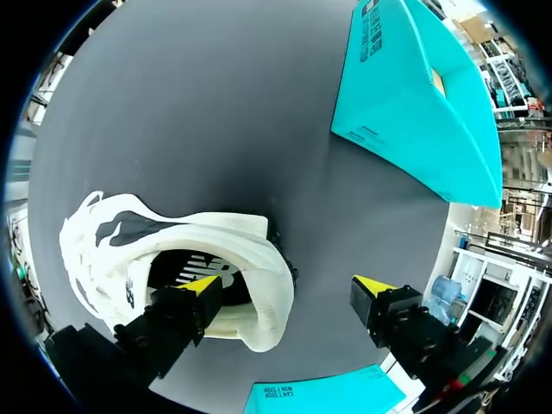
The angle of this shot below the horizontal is 79 degrees.
